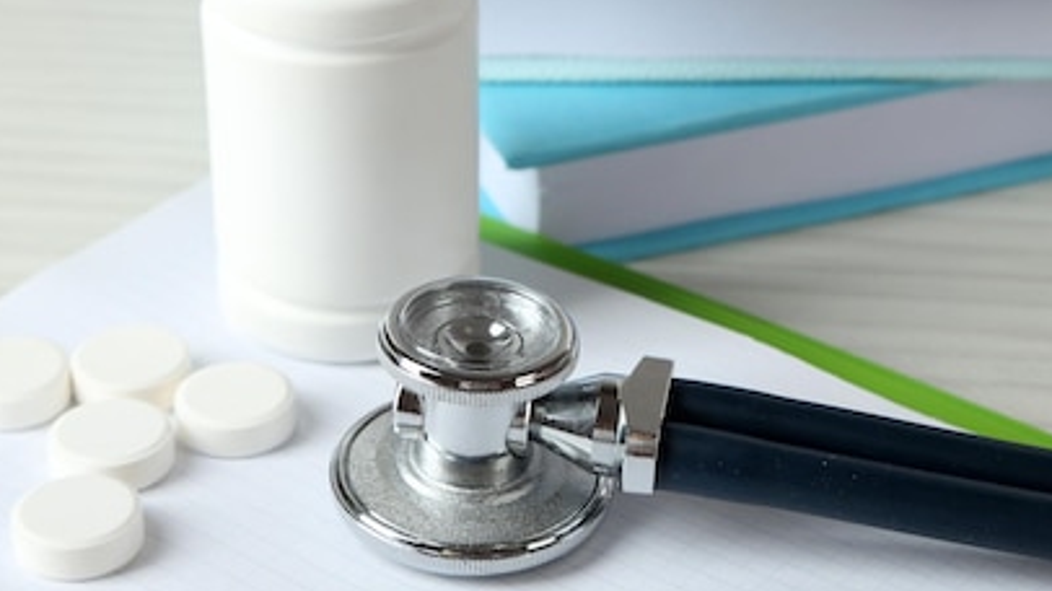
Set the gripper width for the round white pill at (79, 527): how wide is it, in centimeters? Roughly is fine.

About 2 cm.

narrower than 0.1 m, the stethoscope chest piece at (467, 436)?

Yes.

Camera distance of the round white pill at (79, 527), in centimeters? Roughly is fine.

About 54 cm.

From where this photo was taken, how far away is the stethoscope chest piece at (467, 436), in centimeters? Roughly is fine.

About 54 cm.

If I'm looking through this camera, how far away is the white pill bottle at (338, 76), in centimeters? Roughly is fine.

About 57 cm.

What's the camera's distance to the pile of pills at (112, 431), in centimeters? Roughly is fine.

About 56 cm.

